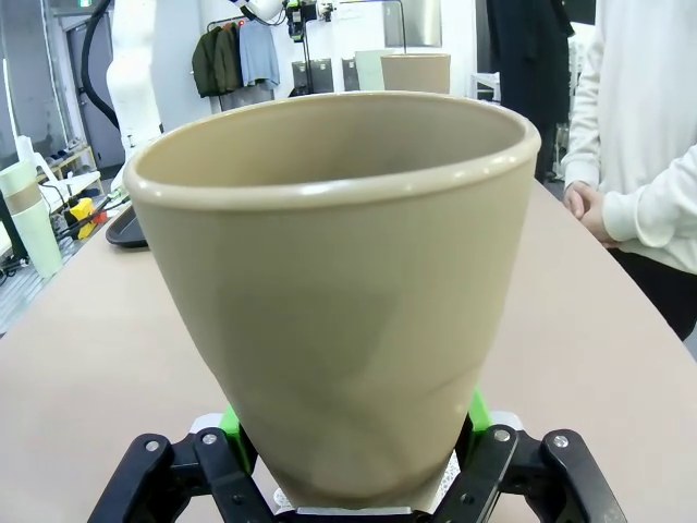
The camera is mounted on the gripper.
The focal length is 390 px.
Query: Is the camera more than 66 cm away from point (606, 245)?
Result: no
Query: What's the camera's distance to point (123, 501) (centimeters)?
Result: 6.8 cm
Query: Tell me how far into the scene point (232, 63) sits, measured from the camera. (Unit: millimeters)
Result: 3506 mm
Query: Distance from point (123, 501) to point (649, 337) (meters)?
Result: 0.303 m
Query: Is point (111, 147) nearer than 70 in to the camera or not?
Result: no
